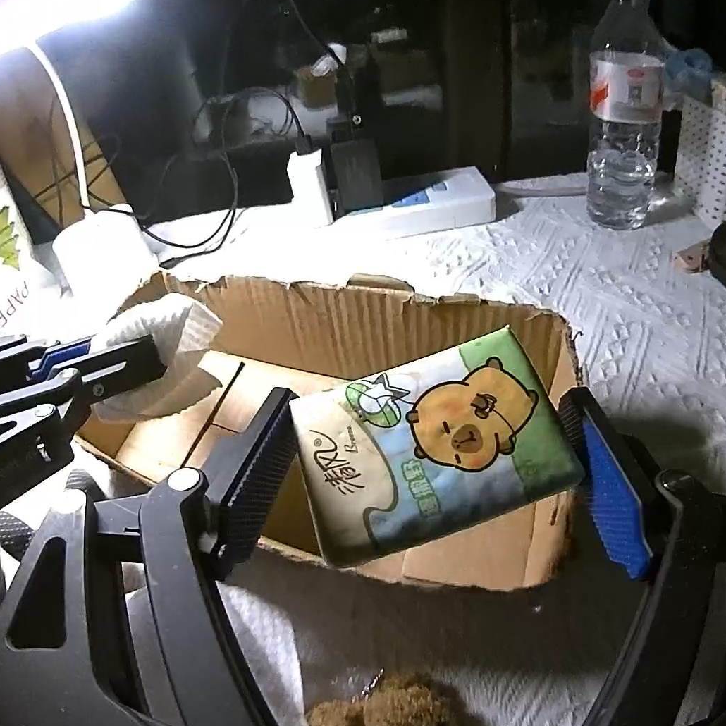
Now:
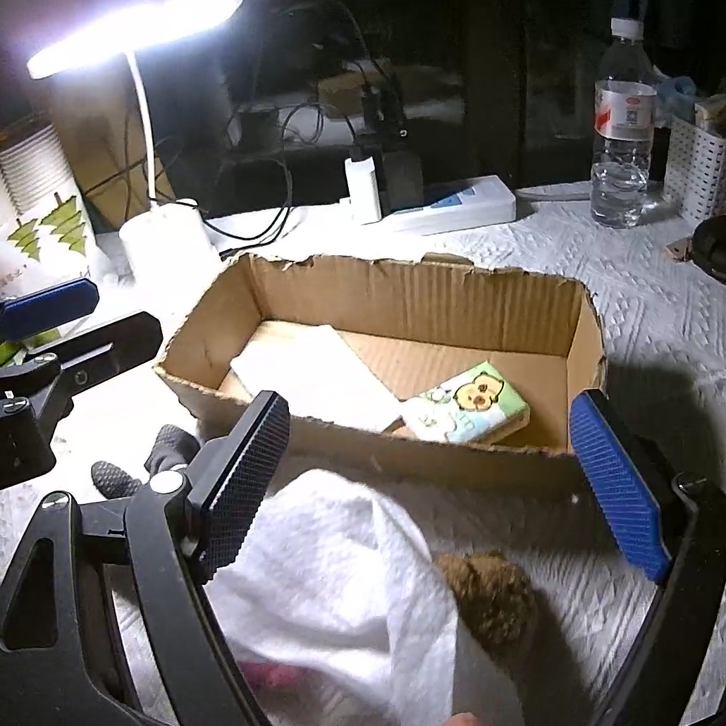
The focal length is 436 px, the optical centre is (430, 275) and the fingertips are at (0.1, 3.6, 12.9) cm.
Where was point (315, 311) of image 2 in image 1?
[237, 340]
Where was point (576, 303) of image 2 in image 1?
[553, 342]
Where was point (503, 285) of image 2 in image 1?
[454, 318]
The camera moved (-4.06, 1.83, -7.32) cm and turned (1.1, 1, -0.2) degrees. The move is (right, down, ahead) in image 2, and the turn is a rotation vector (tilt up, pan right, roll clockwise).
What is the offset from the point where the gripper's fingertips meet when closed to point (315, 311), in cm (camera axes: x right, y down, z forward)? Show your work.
Match in image 1: (237, 340)
Lens distortion: too large to triangulate
Estimated depth ~ 33.7 cm
Right of the camera ~ -9.1 cm
Down from the camera ~ 2.9 cm
Offset = (right, down, depth) - fingertips = (-9.1, 2.9, 33.7) - (0.1, 3.6, 12.9) = (-9.2, -0.7, 20.8) cm
If I closed now, would that point be between the fingertips? no
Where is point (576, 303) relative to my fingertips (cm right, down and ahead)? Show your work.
Match in image 1: (553, 342)
Lens distortion: small
Without the rotation = (553, 342) rotated by (-1.1, -1, 0.2) degrees = (545, 351)
Parallax in y = 351 - 303 = 48 px
Pixels from centre = 351 - 275 = 76 px
Depth = (focal length * move down - pixels from centre * move ahead) / parallax = (436 * 1.83 - 76 * (-7.32)) / 48 = (797.88 - (-556.32)) / 48 = 1354.2 / 48 = 28.2 cm
Right of the camera ~ 9.8 cm
Down from the camera ~ 1.9 cm
Offset = (right, down, depth) - fingertips = (9.8, 1.9, 28.2) - (0.1, 3.6, 12.9) = (9.7, -1.7, 15.3) cm
If I closed now, would that point be between the fingertips? no
